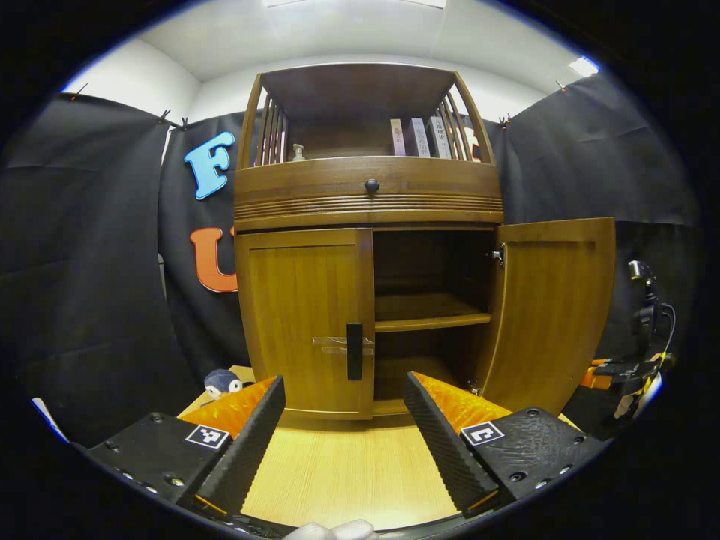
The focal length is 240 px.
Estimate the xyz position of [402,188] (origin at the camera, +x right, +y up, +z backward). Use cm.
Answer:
(8.2, 17.6, -43.0)

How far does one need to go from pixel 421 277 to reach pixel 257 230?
0.563 m

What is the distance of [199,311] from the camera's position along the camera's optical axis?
85.4cm

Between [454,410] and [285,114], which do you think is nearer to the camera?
[454,410]

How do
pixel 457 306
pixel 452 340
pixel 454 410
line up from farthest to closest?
1. pixel 452 340
2. pixel 457 306
3. pixel 454 410

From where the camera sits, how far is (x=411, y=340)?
0.850 m

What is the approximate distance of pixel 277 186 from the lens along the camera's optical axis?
42.7 centimetres

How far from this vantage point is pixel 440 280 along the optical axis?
0.805 meters

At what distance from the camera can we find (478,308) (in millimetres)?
530

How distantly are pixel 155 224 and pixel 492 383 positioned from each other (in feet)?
4.239

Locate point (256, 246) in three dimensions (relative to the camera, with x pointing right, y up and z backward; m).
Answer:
(-0.199, 0.052, -0.432)

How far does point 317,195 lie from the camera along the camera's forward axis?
0.430m

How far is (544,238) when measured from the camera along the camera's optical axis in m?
0.297

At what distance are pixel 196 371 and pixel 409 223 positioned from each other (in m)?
1.168

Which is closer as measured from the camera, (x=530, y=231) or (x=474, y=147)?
(x=530, y=231)

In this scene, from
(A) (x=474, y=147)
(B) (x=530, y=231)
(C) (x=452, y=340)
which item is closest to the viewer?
(B) (x=530, y=231)

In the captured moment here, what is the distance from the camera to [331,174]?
0.428 m

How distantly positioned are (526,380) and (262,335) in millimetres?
537

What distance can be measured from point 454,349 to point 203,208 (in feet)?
3.701

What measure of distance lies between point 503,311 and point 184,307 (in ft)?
3.789

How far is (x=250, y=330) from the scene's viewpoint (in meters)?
0.456

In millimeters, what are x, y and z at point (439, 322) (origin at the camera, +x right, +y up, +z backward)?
(161, -119, -457)

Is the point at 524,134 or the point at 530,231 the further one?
the point at 524,134
